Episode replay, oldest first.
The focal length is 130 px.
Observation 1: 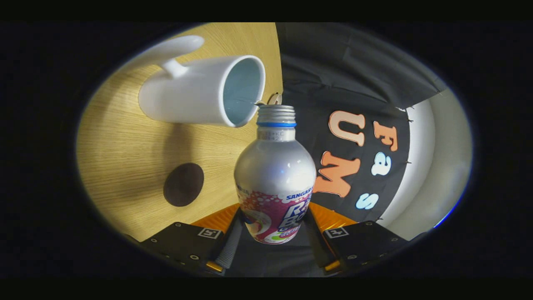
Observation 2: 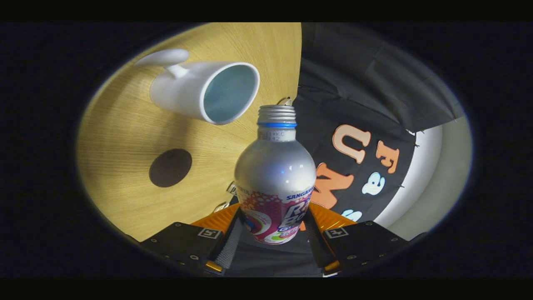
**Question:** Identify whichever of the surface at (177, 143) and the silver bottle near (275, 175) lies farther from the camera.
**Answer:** surface at (177, 143)

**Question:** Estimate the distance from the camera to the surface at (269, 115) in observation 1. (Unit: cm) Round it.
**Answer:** 9

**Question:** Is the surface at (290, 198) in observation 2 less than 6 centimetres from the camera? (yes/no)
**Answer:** no

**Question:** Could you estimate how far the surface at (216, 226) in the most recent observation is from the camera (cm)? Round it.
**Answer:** 9

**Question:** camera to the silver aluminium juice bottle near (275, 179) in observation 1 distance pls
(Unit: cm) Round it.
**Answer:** 9

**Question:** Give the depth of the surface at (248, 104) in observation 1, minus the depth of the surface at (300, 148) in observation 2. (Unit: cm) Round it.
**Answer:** 4

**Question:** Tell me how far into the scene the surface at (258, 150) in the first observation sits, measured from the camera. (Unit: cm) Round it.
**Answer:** 9

